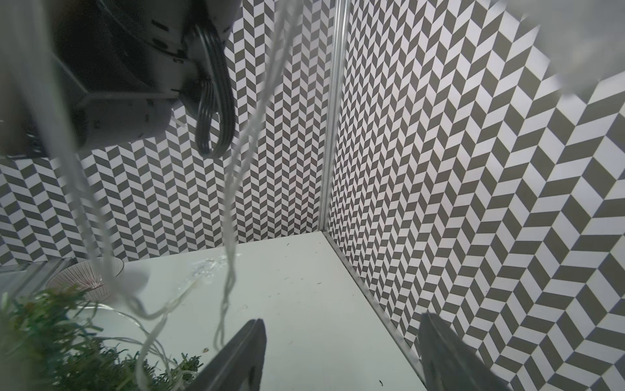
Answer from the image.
Please determine how far apart the spot at pixel (317, 22) and the spot at pixel (300, 228) are. Report lengths in centimetres. Format: JSON
Answer: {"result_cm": 60.5}
How far back from the lens is the spot at pixel (317, 22) (centimetres)? Format: JSON
Answer: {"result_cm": 59.7}
At what distance from the camera does the spot at pixel (531, 186) appear (centimetres)? Format: JSON
Answer: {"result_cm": 26.4}
What's the distance from my viewpoint to the spot at pixel (394, 40) (centimetres)? Format: JSON
Answer: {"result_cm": 44.2}
Report the depth value at the spot at pixel (243, 110). Report lengths in centimetres. Format: JSON
Answer: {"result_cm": 61.8}
Can you measure the spot at pixel (243, 110) to the spot at pixel (483, 144) (centimetres)? Format: JSON
Answer: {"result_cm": 56.3}
Which is the far one, the spot at pixel (300, 228) or the spot at pixel (454, 305)? Format: JSON
Answer: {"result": "spot at pixel (300, 228)"}
Depth of the spot at pixel (483, 144) from the viewer (centimetres)? Format: JSON
Answer: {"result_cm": 30.9}
